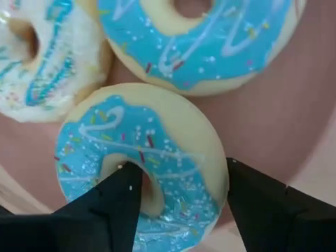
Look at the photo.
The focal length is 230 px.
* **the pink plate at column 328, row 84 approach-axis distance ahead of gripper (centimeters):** 1.3
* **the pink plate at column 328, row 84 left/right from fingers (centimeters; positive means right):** +7.1
